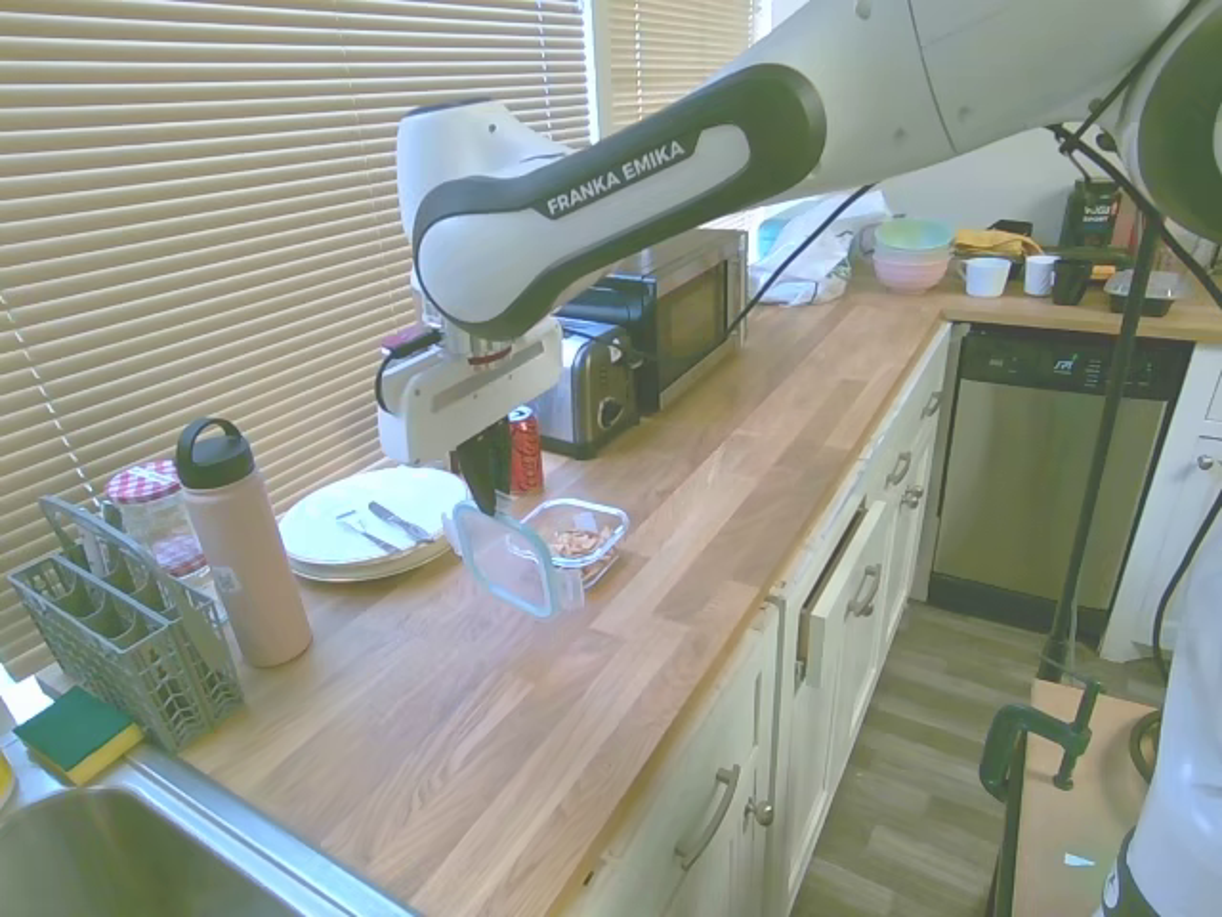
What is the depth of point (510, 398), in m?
0.664
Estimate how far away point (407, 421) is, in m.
0.569
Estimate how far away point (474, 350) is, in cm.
58.8
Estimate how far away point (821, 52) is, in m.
0.364
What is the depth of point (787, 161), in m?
0.371
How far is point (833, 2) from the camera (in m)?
0.368
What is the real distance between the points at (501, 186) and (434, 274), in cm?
6.6
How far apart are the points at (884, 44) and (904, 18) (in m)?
0.013
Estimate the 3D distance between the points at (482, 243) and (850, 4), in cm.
22.2
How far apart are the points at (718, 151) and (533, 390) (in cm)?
34.9
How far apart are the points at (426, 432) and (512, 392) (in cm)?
10.2
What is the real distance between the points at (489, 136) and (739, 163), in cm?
21.6
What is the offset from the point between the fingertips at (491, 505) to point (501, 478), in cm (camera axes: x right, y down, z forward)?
1.2, -2.6, -1.8
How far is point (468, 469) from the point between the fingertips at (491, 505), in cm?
5.1
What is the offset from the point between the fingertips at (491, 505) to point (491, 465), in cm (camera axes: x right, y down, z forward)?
0.6, -3.8, -3.6
